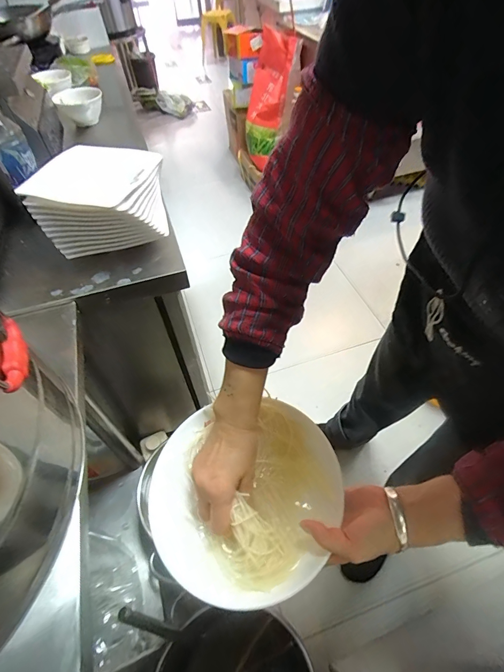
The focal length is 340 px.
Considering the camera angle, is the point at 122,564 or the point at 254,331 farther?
the point at 122,564

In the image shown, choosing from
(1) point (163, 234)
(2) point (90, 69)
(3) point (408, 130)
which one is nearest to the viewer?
(3) point (408, 130)

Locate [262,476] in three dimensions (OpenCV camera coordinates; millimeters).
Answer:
(13, 179, 436)

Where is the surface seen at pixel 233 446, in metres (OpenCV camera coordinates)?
(-0.021, 0.127, 0.394)

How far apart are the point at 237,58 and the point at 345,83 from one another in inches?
98.90

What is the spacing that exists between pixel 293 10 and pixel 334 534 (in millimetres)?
2476

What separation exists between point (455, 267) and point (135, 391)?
0.955 meters

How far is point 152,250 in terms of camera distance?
2.147 feet

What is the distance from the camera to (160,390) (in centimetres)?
112.0

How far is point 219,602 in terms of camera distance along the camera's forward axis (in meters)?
0.352

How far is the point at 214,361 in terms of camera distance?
186.5 centimetres

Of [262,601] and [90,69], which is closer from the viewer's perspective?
[262,601]

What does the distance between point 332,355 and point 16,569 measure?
1.264 meters

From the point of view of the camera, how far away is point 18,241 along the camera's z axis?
0.714 m

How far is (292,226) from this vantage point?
0.315 metres

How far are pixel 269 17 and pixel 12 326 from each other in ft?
8.107

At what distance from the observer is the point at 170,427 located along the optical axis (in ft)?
3.735

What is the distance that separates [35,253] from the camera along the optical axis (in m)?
0.702

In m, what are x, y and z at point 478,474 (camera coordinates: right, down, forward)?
(0.218, 0.134, 0.329)

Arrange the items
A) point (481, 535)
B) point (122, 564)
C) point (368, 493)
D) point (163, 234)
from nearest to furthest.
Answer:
point (481, 535) < point (368, 493) < point (163, 234) < point (122, 564)

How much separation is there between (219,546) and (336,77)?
45.4cm

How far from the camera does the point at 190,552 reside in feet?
1.272

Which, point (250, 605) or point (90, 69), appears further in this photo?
point (90, 69)
